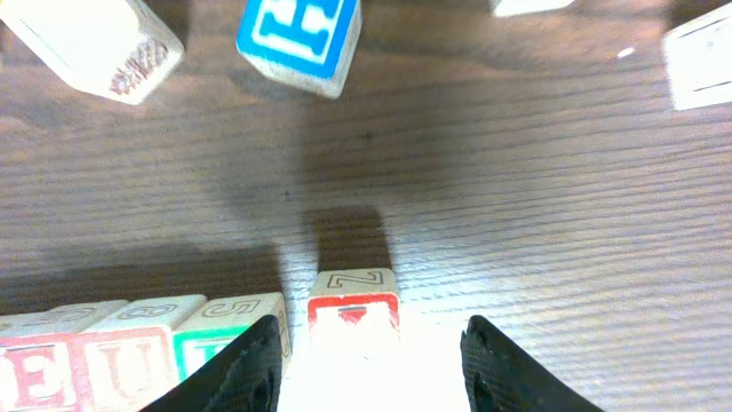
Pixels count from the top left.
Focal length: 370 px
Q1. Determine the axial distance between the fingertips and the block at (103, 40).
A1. 48 millimetres

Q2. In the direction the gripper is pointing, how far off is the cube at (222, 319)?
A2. 24 millimetres

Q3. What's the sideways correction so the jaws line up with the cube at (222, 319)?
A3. left 48 millimetres

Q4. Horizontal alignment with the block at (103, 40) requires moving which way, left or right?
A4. left

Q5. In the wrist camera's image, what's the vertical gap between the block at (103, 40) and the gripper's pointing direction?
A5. up 68 millimetres

